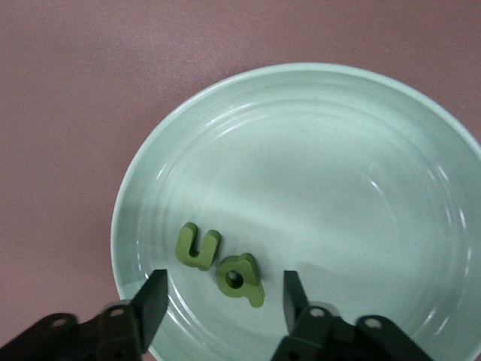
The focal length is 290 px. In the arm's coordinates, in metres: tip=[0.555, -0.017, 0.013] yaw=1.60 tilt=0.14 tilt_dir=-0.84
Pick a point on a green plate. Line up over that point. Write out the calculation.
Green plate: pixel (326, 171)
Spot straight below the gripper: (226, 287)
Gap right in the picture ≈ 0.057 m
Gap up in the picture ≈ 0.067 m
Picture right, in the arm's axes = (cos(yaw), sin(yaw)) = (cos(1.60), sin(1.60)) = (-0.029, 1.000)
Picture up, in the arm's axes = (-sin(yaw), cos(yaw)) = (-1.000, -0.029)
Move = gap right × picture right + gap up × picture up = 0.057 × (-0.029, 1.000) + 0.067 × (-1.000, -0.029) = (-0.069, 0.055) m
Goal = tip + move = (0.555, -0.017) + (-0.069, 0.055) = (0.486, 0.038) m
Distance to move = √((-0.069)² + 0.055²) = 0.088 m
Lined up already (within 0.02 m)? 0.088 ≥ 0.02, so no
